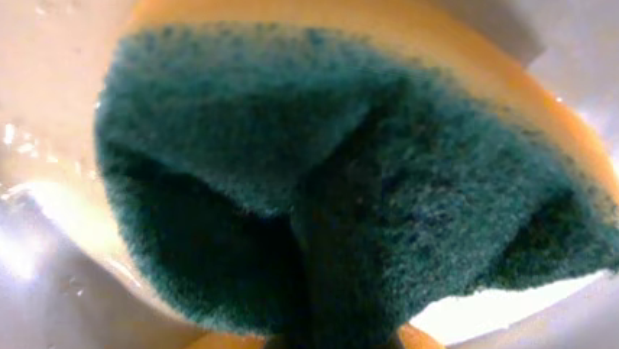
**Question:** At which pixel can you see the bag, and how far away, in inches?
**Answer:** No bag visible.

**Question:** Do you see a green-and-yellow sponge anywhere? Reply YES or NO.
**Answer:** YES.

